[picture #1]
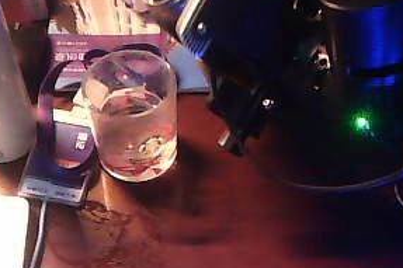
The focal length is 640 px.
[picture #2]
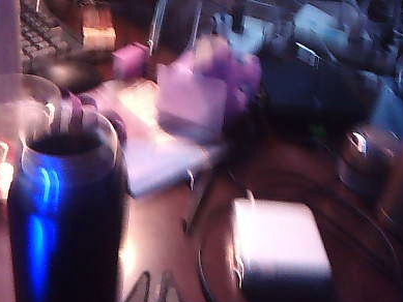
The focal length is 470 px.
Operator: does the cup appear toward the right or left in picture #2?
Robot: Left
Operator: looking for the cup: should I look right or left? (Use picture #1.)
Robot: Left
